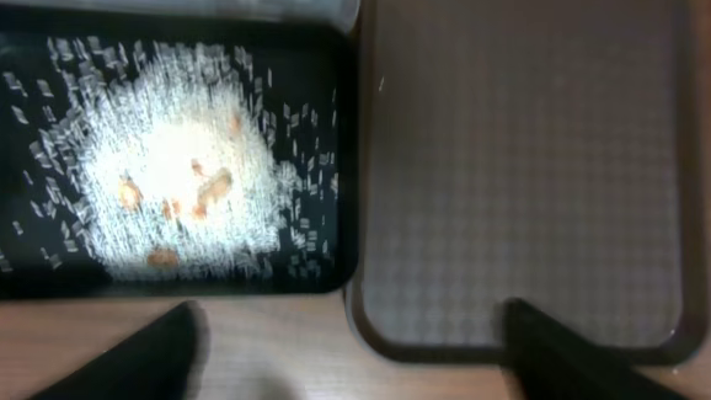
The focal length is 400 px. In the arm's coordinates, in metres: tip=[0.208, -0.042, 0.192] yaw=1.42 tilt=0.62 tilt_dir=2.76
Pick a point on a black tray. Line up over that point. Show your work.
Black tray: at (1, 35)
Going straight down, the gripper lands at: (301, 264)
Offset right in the image ≈ -0.214 m
Offset up in the image ≈ 0.158 m
Image right, in the arm's axes = (cos(yaw), sin(yaw)) = (cos(1.42), sin(1.42)) = (0.150, 0.989)
Image up, in the arm's axes = (-sin(yaw), cos(yaw)) = (-0.989, 0.150)
Move = offset right · image right + offset up · image up = -0.214 · (0.150, 0.989) + 0.158 · (-0.989, 0.150) = (-0.188, -0.188) m
Goal = tip + move = (0.208, -0.042) + (-0.188, -0.188) = (0.020, -0.230) m
Length of the move = √((-0.188)² + (-0.188)²) = 0.266 m
Lined up to begin with (within 0.02 m)? 0.266 ≥ 0.02, so no
